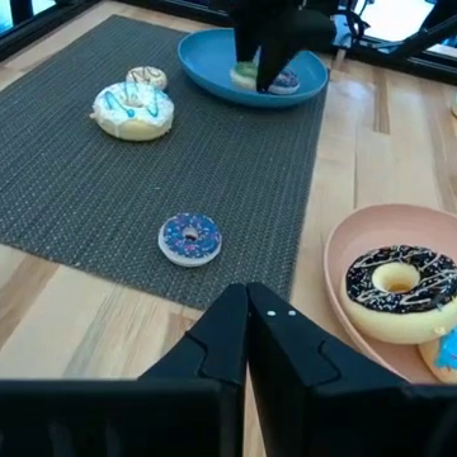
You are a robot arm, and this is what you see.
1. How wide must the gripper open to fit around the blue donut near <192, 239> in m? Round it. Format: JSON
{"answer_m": 0.05}
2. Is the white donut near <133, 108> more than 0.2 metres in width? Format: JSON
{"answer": false}
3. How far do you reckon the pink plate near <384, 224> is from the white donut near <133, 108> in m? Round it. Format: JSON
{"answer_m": 0.27}
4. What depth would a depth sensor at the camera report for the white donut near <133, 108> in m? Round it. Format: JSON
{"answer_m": 0.42}
